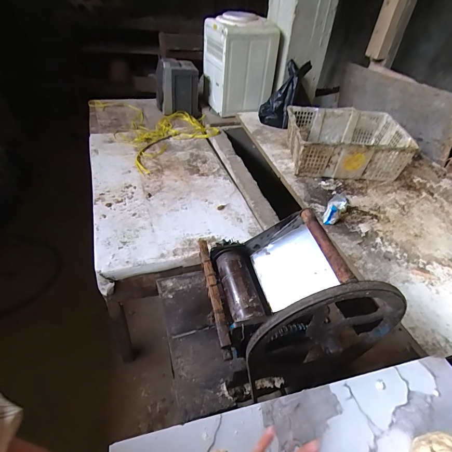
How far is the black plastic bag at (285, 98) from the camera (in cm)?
149.8
